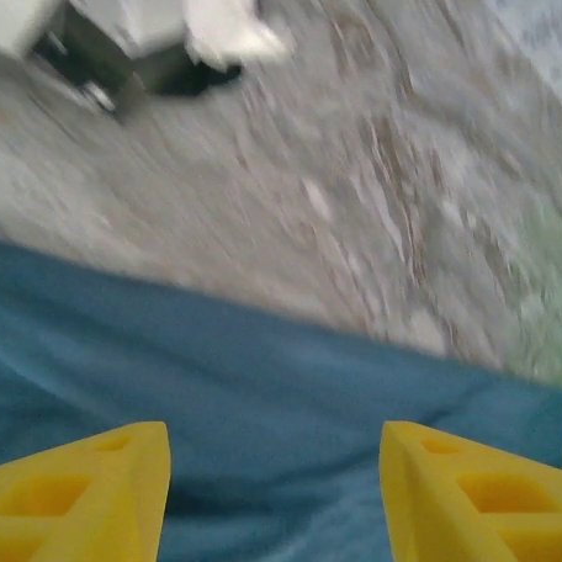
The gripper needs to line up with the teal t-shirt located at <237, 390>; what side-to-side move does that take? Left by 2.2 centimetres
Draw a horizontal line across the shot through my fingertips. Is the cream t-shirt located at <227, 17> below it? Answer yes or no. No
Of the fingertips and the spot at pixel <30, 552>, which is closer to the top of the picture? The fingertips
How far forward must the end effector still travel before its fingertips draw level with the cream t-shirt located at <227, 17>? 17.6 centimetres
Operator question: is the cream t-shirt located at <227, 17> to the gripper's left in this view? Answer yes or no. Yes
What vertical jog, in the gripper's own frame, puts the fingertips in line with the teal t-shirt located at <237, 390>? Down by 12.4 centimetres
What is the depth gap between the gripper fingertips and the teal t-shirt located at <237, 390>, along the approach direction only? 16.6 centimetres
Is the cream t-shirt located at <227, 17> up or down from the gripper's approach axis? Up
